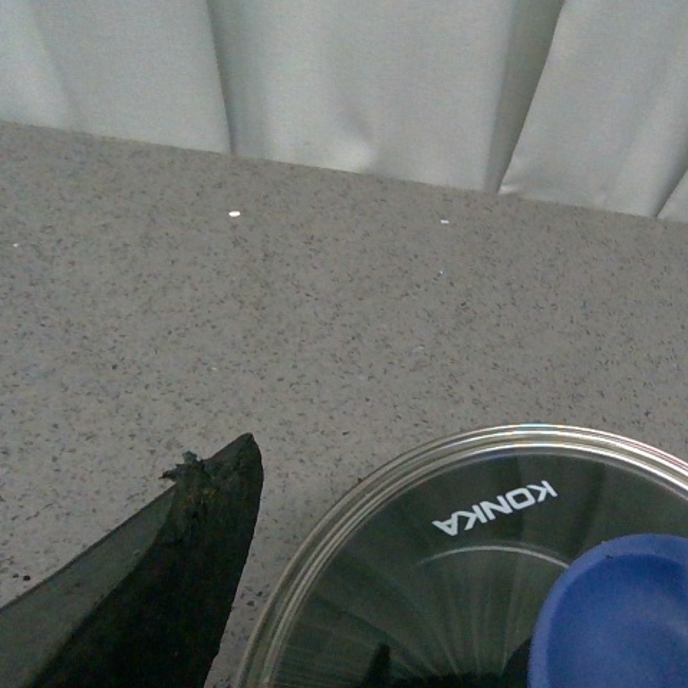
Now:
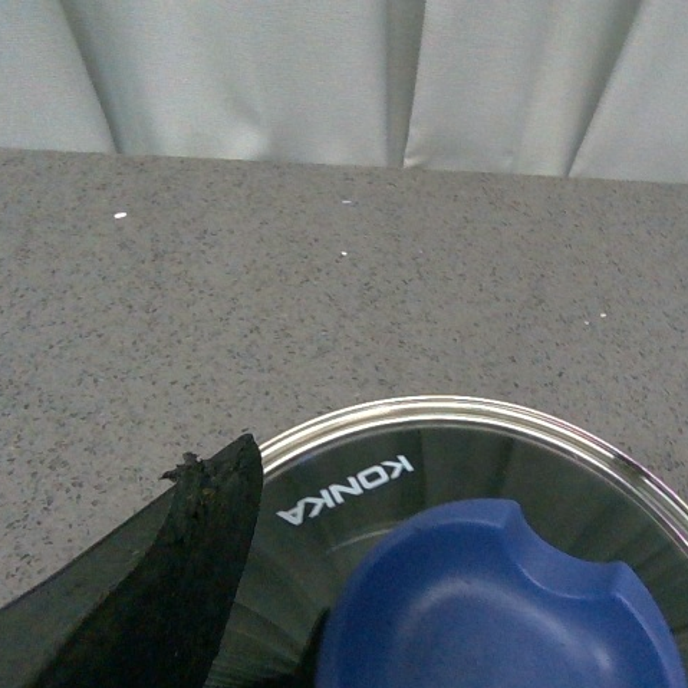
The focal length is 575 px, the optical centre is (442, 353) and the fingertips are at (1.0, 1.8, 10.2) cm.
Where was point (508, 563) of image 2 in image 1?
[684, 598]
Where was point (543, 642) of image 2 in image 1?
out of view
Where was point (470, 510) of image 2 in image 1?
[652, 543]
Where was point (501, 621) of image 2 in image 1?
[678, 653]
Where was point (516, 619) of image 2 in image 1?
out of view
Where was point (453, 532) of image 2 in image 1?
[636, 563]
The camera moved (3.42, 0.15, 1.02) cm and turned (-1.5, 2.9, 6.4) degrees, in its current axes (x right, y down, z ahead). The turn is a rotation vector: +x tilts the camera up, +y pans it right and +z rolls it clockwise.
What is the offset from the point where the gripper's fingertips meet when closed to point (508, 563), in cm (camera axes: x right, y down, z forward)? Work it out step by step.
Same point in image 1: (684, 598)
Lens distortion: small
Without the rotation = (684, 598) rotated by (1.5, -2.9, -6.4) degrees = (672, 550)
Parallax in x = 672 - 508 = 164 px
Pixels from centre = 672 - 442 = 230 px
Depth = (focal length × move right - pixels from centre × move ahead) / parallax = (575 × 3.42 - 230 × 1.02) / 164 = (1966.5 - 234.6) / 164 = 1731.9 / 164 = 10.6 cm
Right of the camera = (x - centre x) × depth / focal length = (508 - 442) × 10.6 / 575 = 1.2 cm
Down from the camera = (y - centre y) × depth / focal length = (563 - 353) × 10.6 / 575 = 3.9 cm
From the fingertips = (right, down, depth) - fingertips = (1.2, 3.9, 10.6) - (1.0, 1.8, 10.2) = (0.2, 2.1, 0.4) cm
Would the fingertips close on that exact spot? no
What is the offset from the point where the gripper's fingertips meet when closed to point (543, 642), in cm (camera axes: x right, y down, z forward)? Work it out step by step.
Same point in image 1: out of view, so can't triangulate
Depth by eye ≈ 9.7 cm
Right of the camera = (x - centre x) × depth / focal length = (543 - 442) × 9.7 / 575 = 1.7 cm
Down from the camera = (y - centre y) × depth / focal length = (642 - 353) × 9.7 / 575 = 4.9 cm
From the fingertips = (right, down, depth) - fingertips = (1.7, 4.9, 9.7) - (1.0, 1.8, 10.2) = (0.7, 3.1, -0.5) cm
Would the fingertips close on that exact spot? no
